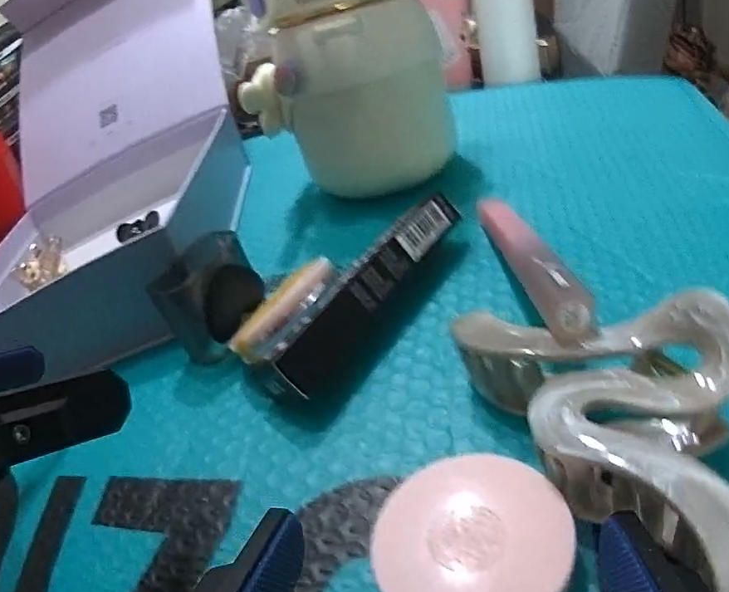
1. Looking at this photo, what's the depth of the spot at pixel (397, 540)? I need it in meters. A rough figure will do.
0.11
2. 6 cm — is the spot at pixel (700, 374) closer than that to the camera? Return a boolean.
False
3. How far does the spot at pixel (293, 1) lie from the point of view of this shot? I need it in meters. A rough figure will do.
0.23
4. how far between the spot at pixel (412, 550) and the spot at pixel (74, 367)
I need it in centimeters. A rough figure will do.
23
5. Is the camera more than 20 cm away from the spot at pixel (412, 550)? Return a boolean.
False
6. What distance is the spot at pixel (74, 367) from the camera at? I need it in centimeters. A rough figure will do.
25
